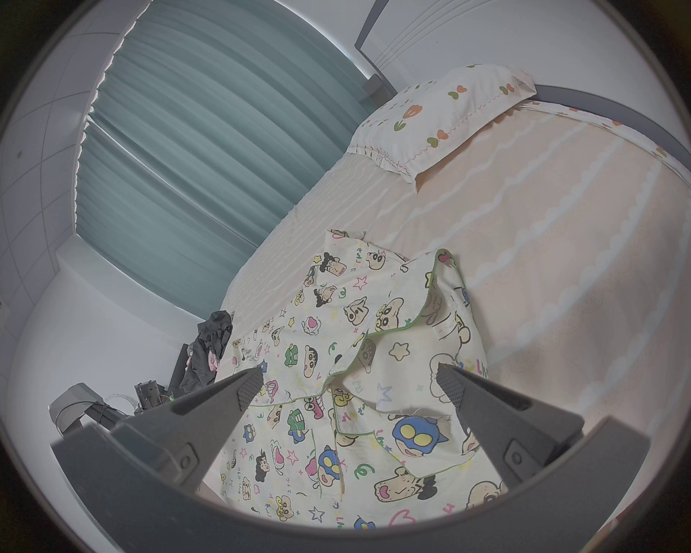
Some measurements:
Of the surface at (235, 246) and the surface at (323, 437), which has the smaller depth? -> the surface at (323, 437)
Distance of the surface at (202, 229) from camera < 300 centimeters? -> yes
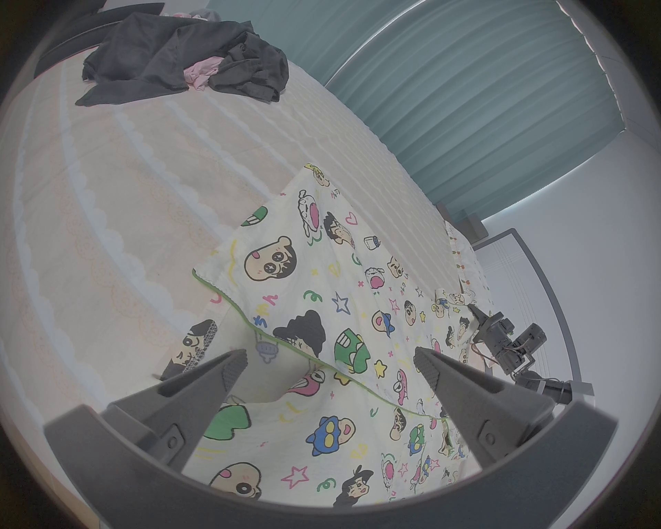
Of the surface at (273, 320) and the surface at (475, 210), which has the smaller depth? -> the surface at (273, 320)
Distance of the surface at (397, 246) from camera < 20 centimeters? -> no
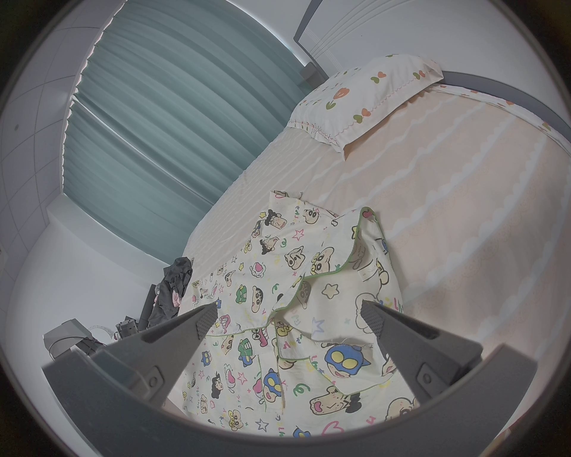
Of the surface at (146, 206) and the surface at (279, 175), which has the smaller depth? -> the surface at (279, 175)
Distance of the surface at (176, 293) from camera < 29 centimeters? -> no
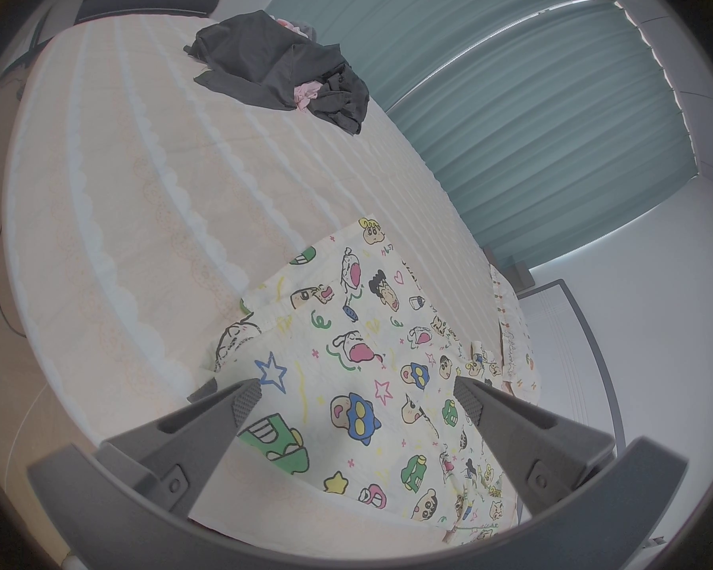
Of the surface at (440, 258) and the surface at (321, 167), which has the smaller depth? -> the surface at (321, 167)
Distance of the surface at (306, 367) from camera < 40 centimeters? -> yes
